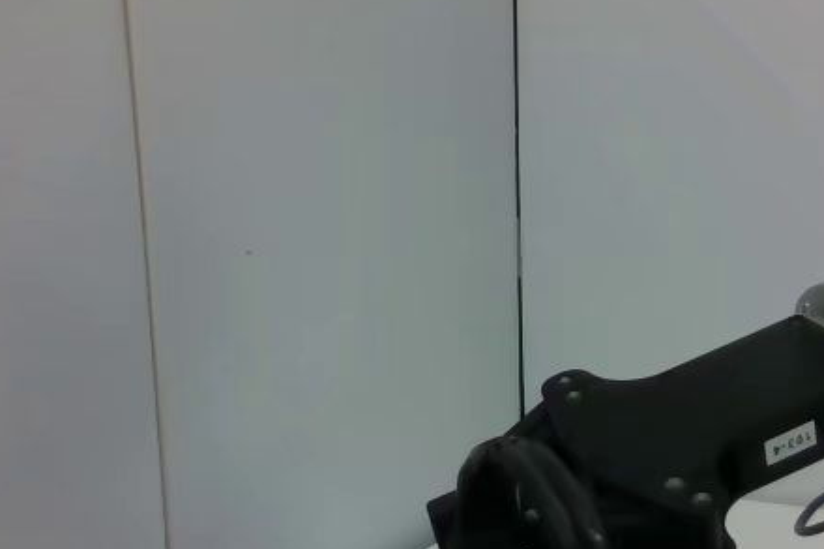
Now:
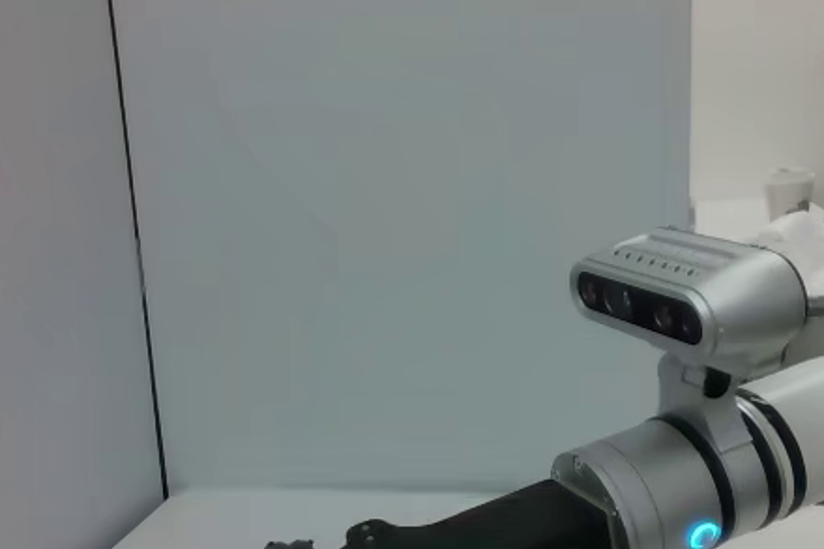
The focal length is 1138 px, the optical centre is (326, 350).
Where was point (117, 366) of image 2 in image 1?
[488, 340]
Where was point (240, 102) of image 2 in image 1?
[639, 75]
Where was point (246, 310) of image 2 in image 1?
[625, 293]
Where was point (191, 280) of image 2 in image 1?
[570, 260]
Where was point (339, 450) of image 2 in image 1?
hidden
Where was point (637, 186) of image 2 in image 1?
out of view
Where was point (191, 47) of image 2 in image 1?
[592, 21]
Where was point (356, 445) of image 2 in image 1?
hidden
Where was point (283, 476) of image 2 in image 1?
hidden
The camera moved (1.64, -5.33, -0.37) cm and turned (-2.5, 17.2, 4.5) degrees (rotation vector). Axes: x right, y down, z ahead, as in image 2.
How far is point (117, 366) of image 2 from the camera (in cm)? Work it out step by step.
In image 1: (488, 340)
Lens distortion: small
With the camera's turn undone = (488, 340) rotated by (2.5, -17.2, -4.5) degrees = (141, 291)
Parallax in y = 291 - 366 = -75 px
Pixels from centre = 291 - 350 = -59 px
Depth = (focal length × move down - pixels from centre × move ahead) / parallax = (1138 × (-5.33) - (-59) × (-0.37)) / (-75) = (-6065.54 - 21.83) / (-75) = -6087.37 / (-75) = 81.2 cm
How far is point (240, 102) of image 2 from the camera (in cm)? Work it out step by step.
In image 1: (639, 75)
Lens distortion: small
With the camera's turn undone = (639, 75) rotated by (2.5, -17.2, -4.5) degrees = (268, 22)
Parallax in y = 22 - 102 = -80 px
Pixels from centre = 22 - 350 = -328 px
Depth = (focal length × move down - pixels from centre × move ahead) / parallax = (1138 × (-5.33) - (-328) × (-0.37)) / (-80) = (-6065.54 - 121.36) / (-80) = -6186.9 / (-80) = 77.3 cm
